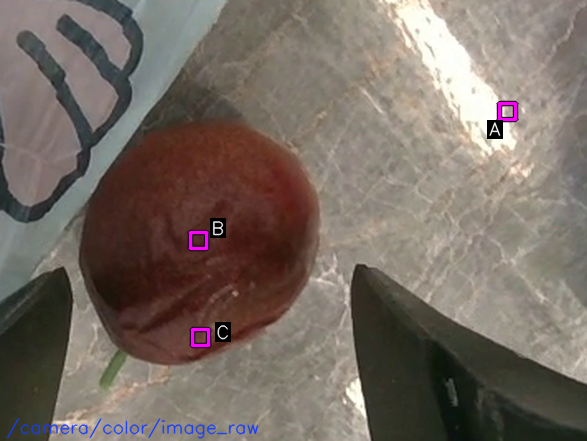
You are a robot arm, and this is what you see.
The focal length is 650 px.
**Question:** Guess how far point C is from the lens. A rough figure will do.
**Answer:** about 143 mm

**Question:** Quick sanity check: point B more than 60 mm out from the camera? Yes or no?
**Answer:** yes

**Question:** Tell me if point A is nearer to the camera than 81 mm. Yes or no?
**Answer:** no

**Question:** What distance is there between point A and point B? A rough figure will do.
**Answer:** about 106 mm

